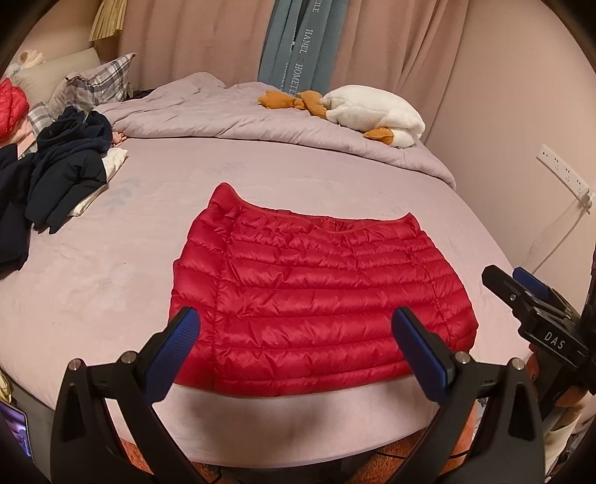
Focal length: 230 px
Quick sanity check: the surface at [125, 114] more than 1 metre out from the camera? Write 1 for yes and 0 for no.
0

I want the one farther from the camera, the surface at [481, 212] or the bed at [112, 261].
the surface at [481, 212]

